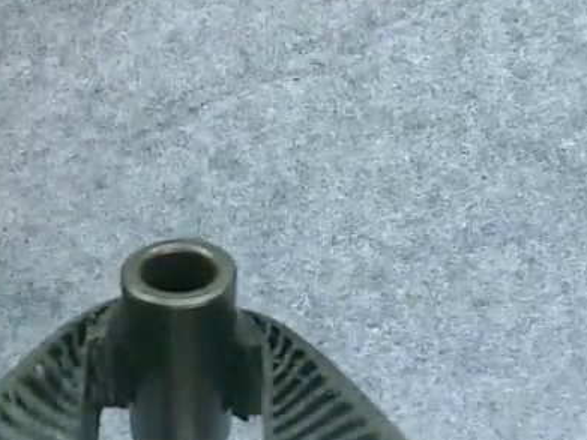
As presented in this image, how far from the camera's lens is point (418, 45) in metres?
0.239

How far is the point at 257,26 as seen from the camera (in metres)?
0.243

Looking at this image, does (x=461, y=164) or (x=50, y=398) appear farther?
(x=461, y=164)

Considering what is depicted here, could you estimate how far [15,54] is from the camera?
0.241 metres

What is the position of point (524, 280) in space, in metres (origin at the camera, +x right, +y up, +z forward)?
(0.071, -0.018, 0.213)

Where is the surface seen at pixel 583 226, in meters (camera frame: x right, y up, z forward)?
(0.090, -0.002, 0.217)

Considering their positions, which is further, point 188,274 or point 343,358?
point 343,358

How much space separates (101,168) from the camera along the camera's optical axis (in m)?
0.228

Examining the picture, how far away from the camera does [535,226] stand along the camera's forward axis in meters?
0.217

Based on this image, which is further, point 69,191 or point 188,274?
point 69,191

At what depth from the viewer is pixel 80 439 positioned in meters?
0.093

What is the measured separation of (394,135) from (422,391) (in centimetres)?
8.3

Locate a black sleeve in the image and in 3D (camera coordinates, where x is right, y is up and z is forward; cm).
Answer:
[180, 403], at (-1.9, -3.0, 11.3)

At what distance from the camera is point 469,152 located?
0.226 meters

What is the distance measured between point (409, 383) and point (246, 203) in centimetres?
7.6

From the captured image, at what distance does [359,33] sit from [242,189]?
0.234 ft

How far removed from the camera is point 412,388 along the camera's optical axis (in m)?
0.205

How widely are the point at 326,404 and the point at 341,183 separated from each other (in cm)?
13.2
